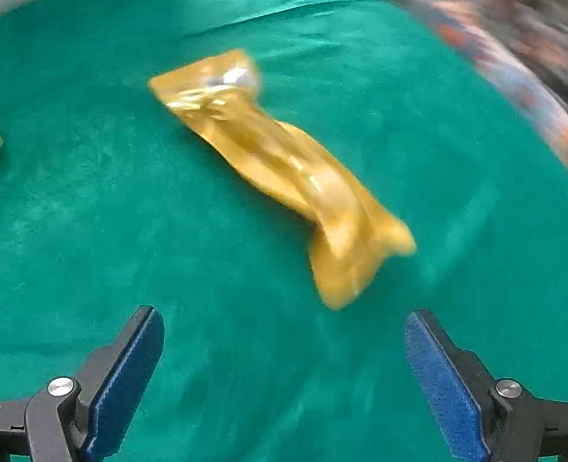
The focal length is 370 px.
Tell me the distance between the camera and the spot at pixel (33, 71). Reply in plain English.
It's roughly 201 millimeters from the lens.

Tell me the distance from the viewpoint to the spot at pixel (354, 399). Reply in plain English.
171 millimeters or so.

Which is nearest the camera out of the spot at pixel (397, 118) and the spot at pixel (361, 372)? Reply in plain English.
Looks like the spot at pixel (361, 372).

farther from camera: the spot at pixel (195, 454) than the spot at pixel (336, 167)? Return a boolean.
false

